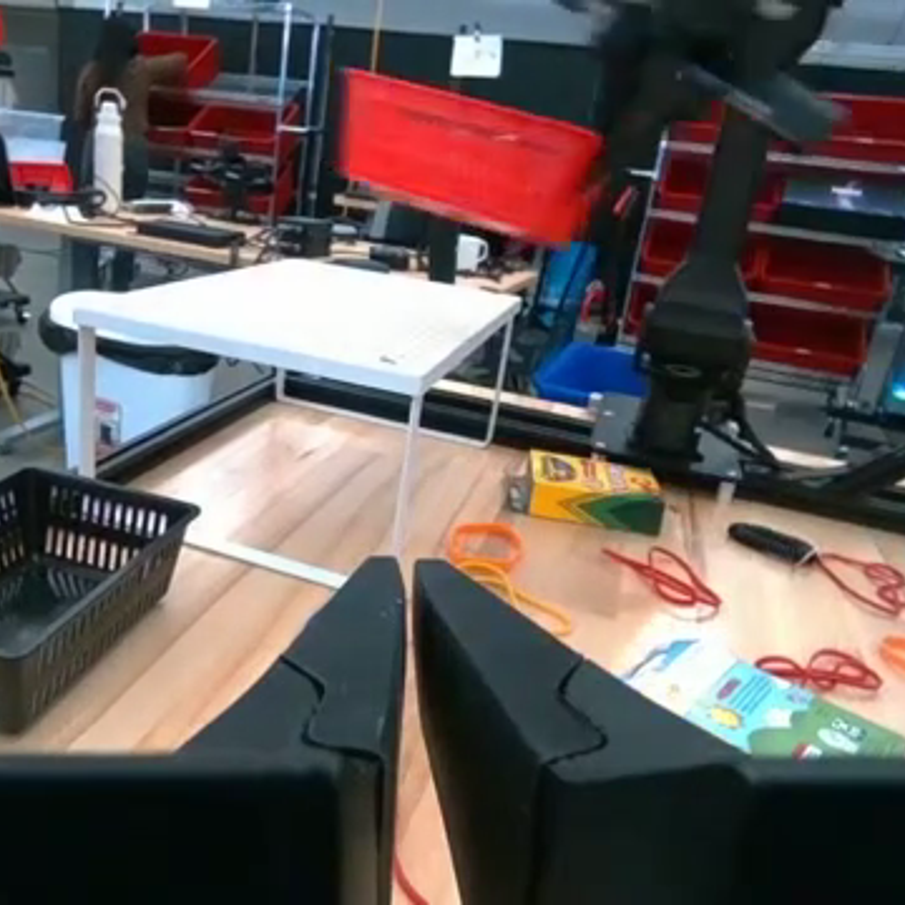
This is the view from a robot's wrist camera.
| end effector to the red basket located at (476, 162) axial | 0.400 meters |
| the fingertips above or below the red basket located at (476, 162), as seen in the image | below |
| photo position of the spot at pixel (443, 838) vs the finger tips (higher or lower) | lower |
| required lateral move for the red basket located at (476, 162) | right |
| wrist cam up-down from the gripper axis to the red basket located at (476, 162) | 0.057 meters up |
